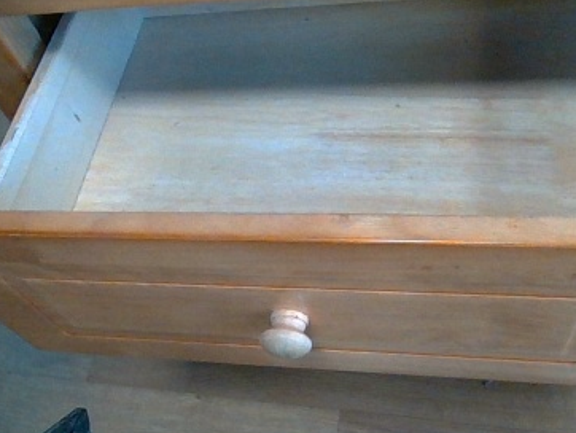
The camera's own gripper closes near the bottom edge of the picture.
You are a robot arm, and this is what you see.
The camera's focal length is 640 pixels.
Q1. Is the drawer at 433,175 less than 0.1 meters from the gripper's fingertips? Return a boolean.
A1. False

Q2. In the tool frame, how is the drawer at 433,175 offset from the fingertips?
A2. Right: 0.079 meters, down: 0.065 meters, forward: 0.287 meters

